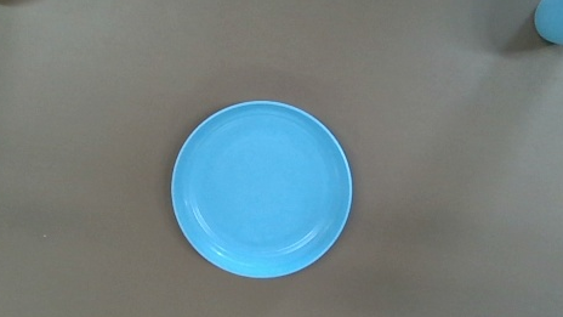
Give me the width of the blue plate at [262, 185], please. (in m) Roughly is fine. 0.20 metres
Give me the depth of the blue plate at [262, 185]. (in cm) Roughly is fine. 54 centimetres
